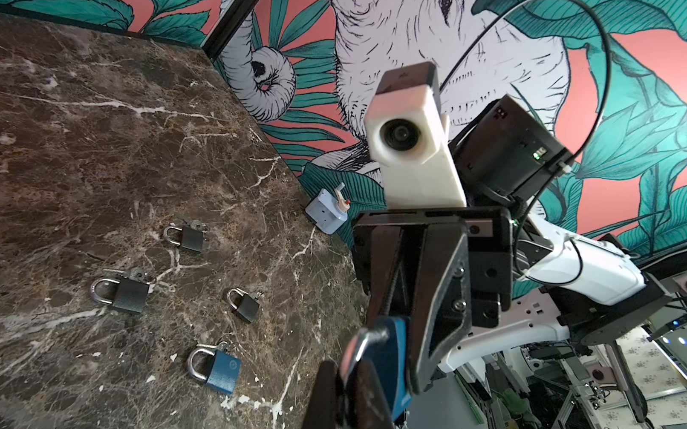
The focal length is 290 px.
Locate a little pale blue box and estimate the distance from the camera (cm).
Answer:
[326, 213], 65.8 cm

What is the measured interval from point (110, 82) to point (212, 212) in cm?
23.7

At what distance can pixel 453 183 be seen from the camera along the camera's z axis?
17.1 cm

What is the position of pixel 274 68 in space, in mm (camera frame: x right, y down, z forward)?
(-176, -349, 728)

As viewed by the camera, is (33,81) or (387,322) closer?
(387,322)

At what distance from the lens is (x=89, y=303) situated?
0.291 m

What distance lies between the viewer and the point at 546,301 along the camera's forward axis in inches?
16.59

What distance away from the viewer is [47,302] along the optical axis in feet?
0.876

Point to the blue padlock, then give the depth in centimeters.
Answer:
(392, 358), 11.4 centimeters

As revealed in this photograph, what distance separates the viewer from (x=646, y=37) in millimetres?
511

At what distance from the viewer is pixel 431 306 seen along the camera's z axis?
13.4 centimetres

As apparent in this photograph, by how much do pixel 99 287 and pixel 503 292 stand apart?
37.7cm

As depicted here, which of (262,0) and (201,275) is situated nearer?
(201,275)

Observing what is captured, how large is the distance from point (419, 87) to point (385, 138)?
28mm

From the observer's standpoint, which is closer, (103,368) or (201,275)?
(103,368)

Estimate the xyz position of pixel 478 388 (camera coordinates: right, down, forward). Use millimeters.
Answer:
(442, 533, 945)

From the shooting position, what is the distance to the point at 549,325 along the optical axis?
0.408m

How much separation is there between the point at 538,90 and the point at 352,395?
0.704m

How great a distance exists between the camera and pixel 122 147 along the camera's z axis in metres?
0.401
